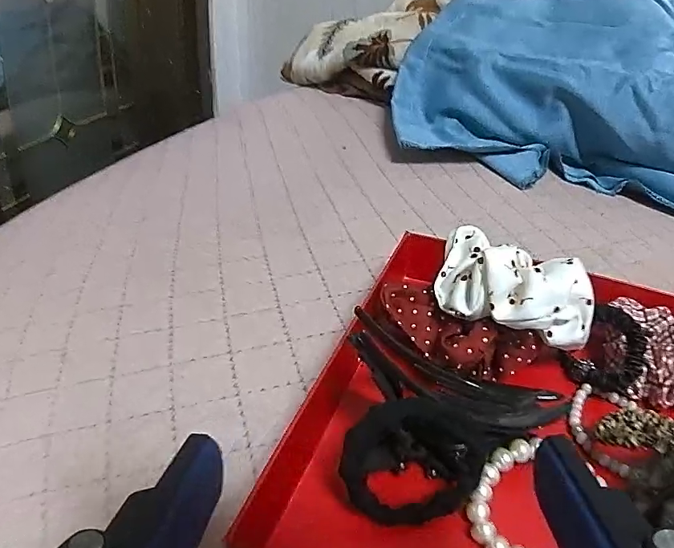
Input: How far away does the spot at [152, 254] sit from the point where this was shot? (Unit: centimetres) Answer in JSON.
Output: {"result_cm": 36.8}
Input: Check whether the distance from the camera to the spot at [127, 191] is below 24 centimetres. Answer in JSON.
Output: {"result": false}
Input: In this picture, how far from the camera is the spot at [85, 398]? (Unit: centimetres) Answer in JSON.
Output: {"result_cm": 23.3}
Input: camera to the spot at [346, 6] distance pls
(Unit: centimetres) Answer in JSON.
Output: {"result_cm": 95.3}
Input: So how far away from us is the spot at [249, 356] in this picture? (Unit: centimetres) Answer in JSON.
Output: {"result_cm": 26.3}
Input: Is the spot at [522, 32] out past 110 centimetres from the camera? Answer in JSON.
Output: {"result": false}
